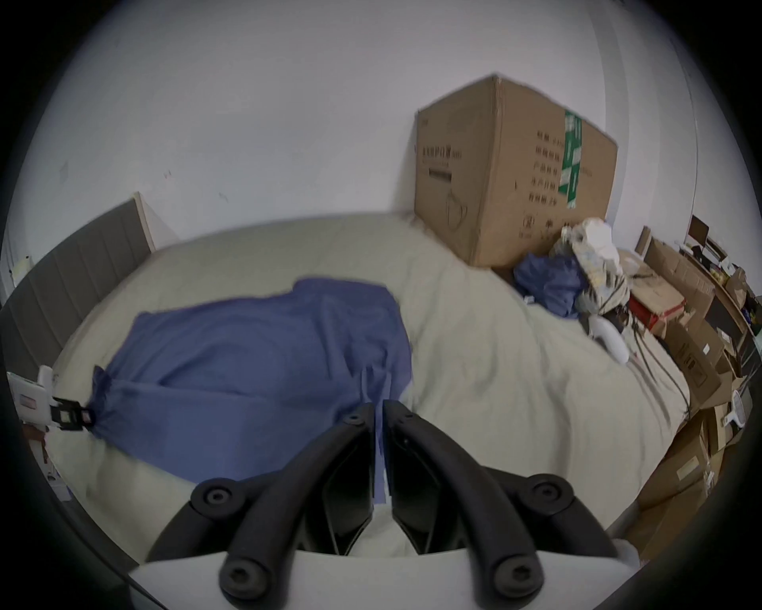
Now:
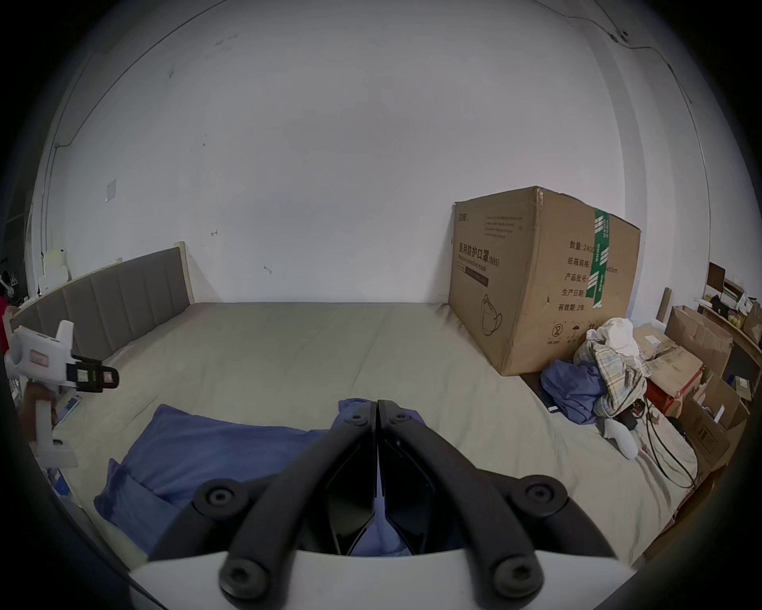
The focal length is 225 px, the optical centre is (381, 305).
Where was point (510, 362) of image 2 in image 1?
[479, 252]
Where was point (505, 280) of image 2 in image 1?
[468, 170]
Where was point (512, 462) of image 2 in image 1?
[489, 348]
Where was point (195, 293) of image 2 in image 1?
[154, 240]
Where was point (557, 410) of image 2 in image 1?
[535, 301]
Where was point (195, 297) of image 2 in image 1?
[155, 243]
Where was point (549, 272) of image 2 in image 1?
[515, 157]
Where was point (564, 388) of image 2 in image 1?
[541, 280]
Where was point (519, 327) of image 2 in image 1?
[485, 213]
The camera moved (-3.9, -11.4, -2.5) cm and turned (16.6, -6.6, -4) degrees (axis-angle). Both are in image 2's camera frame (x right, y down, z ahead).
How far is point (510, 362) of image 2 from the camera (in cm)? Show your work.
Same point in image 1: (479, 252)
Lens distortion: too large to triangulate
Estimated depth ≈ 53.9 cm
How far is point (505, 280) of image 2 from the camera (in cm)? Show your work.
Same point in image 1: (468, 170)
Lens distortion: too large to triangulate
Estimated depth ≈ 56.8 cm
